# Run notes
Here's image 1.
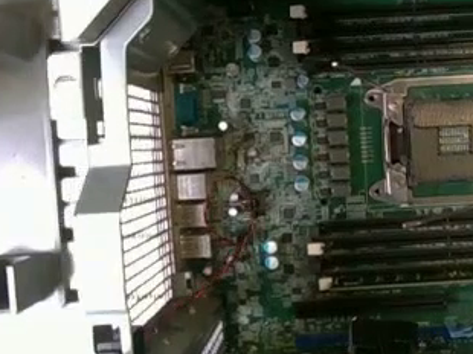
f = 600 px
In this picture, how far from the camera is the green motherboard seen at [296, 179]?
Close to 14.0 in.

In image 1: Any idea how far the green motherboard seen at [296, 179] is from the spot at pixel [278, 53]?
Best guess: 3.0 in.

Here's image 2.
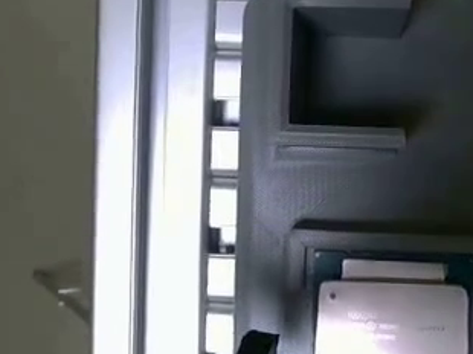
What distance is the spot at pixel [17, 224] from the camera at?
44.4 in from the camera.

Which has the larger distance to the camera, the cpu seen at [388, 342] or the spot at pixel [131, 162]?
That would be the spot at pixel [131, 162].

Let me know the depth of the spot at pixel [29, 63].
Estimated at 43.9 in.

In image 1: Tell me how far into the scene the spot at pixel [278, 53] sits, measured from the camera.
Somewhere near 14.1 in.

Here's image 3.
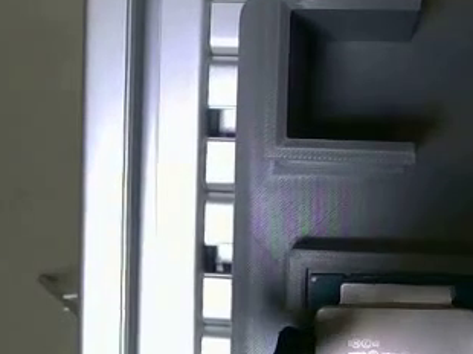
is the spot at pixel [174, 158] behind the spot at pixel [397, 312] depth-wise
yes

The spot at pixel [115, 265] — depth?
I'd estimate 7.2 in.

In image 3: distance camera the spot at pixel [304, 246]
Around 6.4 in.

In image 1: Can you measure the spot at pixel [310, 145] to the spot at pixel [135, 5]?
Around 6.2 in.

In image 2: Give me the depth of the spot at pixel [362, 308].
Somewhere near 6.3 in.

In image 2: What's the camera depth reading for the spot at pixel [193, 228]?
About 7.5 in.

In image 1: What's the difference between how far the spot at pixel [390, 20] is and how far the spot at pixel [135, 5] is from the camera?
Around 4.5 in, I think.

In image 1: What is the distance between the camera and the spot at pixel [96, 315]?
8.7 in or so.

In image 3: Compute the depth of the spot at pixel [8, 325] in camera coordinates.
It's roughly 44.5 in from the lens.

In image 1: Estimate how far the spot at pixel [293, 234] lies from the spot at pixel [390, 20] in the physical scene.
5.5 in

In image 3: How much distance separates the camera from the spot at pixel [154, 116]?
Approximately 7.1 in.

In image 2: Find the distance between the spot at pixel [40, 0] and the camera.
I'd estimate 43.6 in.

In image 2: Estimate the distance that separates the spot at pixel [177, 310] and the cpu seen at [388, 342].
~2.7 in

